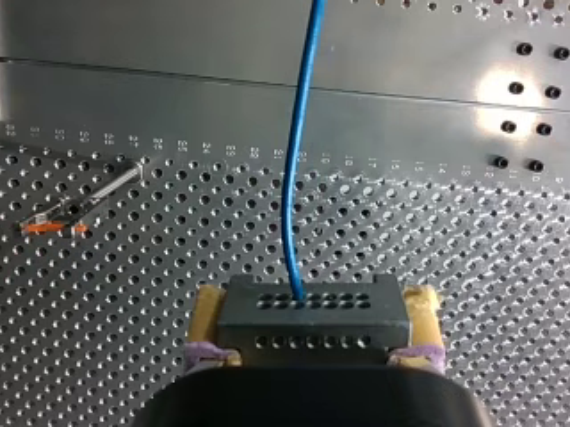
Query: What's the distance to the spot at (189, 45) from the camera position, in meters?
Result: The camera is 0.429 meters from the spot at (189, 45).
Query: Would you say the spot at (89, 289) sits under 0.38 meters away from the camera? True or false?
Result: false
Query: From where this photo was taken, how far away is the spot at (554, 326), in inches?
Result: About 19.2 inches from the camera.
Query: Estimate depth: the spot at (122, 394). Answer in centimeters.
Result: Approximately 52.1 centimeters.
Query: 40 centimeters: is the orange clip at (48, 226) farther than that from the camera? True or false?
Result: false
